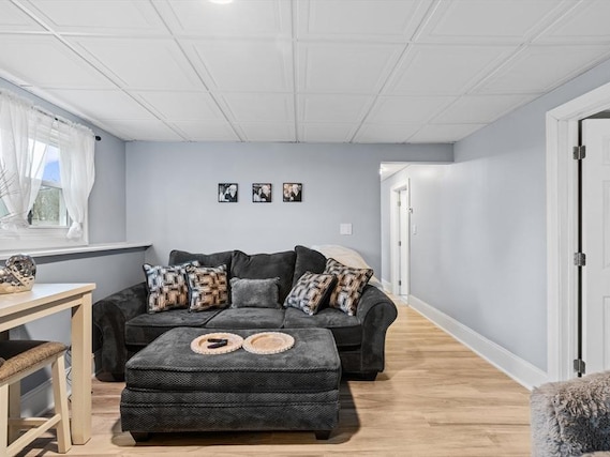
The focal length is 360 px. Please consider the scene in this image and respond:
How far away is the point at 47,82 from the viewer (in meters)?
2.52

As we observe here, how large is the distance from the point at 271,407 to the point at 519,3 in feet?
7.94

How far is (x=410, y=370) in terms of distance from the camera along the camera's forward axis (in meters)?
3.19

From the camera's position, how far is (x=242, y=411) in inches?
82.4

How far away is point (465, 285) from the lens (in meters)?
3.98

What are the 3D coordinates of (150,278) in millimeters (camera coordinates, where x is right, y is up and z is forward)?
(-1441, -471, 3375)

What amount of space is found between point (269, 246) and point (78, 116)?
226 cm

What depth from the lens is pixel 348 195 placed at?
428cm

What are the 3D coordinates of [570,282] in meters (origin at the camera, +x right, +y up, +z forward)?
(1.92, -0.39, 2.57)

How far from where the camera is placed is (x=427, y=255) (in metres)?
5.10

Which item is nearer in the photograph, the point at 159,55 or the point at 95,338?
the point at 159,55

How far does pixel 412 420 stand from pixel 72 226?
3099mm

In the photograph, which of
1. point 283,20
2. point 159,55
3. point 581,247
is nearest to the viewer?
point 283,20

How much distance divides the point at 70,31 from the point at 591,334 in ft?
12.3

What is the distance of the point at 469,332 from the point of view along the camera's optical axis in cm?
383

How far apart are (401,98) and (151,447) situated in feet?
9.56

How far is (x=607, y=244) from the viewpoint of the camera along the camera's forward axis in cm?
247

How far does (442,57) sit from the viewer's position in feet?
7.03

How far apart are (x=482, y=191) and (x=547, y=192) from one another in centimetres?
94

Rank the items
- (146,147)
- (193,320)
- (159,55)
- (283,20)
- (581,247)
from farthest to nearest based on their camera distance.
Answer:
(146,147) > (193,320) > (581,247) > (159,55) > (283,20)

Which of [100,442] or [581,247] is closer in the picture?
[100,442]

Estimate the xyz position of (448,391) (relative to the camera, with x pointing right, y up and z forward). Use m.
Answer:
(1.12, -1.27, 2.78)

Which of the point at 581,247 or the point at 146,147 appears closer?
the point at 581,247
